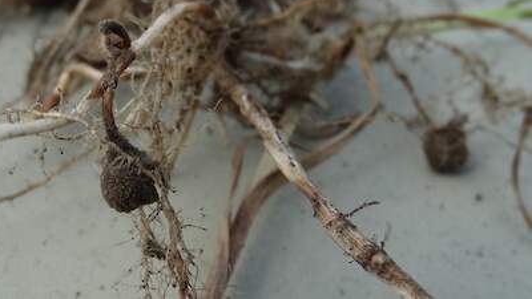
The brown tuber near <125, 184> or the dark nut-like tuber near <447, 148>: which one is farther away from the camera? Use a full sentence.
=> Of the two, the brown tuber near <125, 184> and the dark nut-like tuber near <447, 148>, the farther is the dark nut-like tuber.
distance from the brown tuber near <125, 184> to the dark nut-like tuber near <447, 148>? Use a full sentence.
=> Going straight from the brown tuber near <125, 184> to the dark nut-like tuber near <447, 148> covers 7.0 centimeters.
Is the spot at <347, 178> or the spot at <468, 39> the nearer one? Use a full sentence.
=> Between the spot at <347, 178> and the spot at <468, 39>, the one more in the foreground is the spot at <347, 178>.
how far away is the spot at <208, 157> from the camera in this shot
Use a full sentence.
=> From the viewpoint of this photo, the spot at <208, 157> is 23.4 centimeters away.
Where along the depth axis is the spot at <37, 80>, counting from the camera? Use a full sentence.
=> From the viewpoint of this photo, the spot at <37, 80> is 24.2 centimeters away.
